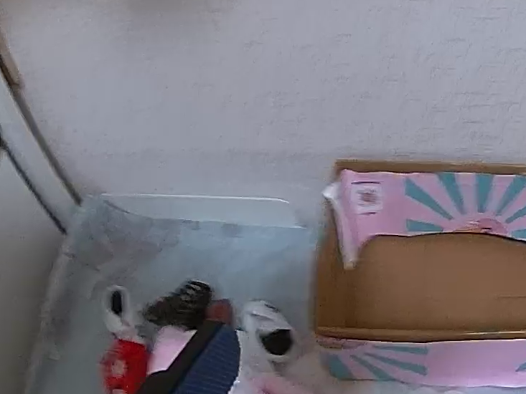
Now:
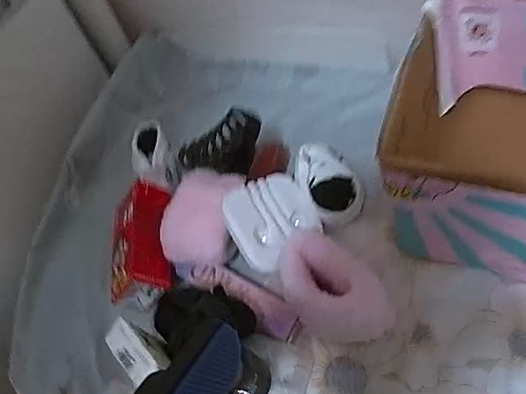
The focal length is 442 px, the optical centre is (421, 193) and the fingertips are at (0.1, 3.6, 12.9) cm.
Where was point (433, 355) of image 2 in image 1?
out of view
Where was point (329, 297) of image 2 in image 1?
out of view
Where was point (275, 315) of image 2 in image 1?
out of view
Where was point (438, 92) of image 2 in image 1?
[343, 254]
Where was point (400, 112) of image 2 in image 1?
[318, 290]
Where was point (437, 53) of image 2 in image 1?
[338, 226]
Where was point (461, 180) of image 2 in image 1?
[369, 338]
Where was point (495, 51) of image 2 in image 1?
[382, 210]
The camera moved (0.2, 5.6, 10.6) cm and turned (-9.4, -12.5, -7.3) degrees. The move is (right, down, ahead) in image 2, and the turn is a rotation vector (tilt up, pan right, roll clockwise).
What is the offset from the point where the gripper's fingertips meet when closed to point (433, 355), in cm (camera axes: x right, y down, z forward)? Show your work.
In image 1: out of view, so can't triangulate
Estimated depth ≈ 25.3 cm
Right of the camera ≈ 0.7 cm
Down from the camera ≈ 9.8 cm
From the fingertips = (right, down, depth) - fingertips = (0.7, 9.8, 25.3) - (0.1, 3.6, 12.9) = (0.6, 6.2, 12.4) cm
Would closing now pinch that exact spot? no
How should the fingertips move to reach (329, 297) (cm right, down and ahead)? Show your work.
In image 1: out of view, so can't triangulate
Estimated depth ≈ 24.4 cm
Right of the camera ≈ -5.2 cm
Down from the camera ≈ 6.0 cm
From the fingertips = (right, down, depth) - fingertips = (-5.2, 6.0, 24.4) - (0.1, 3.6, 12.9) = (-5.3, 2.4, 11.5) cm
Would closing now pinch that exact spot? no
